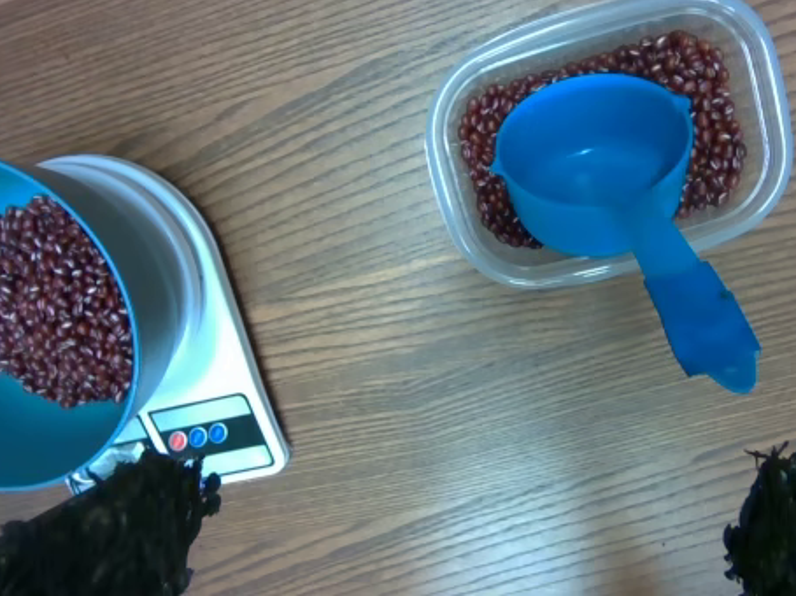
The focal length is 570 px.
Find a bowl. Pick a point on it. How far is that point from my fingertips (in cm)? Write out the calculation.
Where the fingertips would meet: at (475, 486), depth ≈ 9.5 cm
Bowl: at (4, 440), depth ≈ 30.5 cm
Ahead = object depth - fingertip depth = 30.5 - 9.5 = 21.0 cm
Right of the fingertips ≈ -25.6 cm
Down from the fingertips ≈ 5.4 cm
Straight-line distance = √(ahead² + right² + down²) = √(21.0² + (-25.6)² + 5.4²) = 33.5 cm
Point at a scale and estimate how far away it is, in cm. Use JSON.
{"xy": [207, 418], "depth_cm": 35.6}
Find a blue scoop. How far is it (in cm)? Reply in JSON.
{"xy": [597, 134], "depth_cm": 29.5}
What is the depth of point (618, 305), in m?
0.34
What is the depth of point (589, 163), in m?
0.30
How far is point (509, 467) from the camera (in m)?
0.37
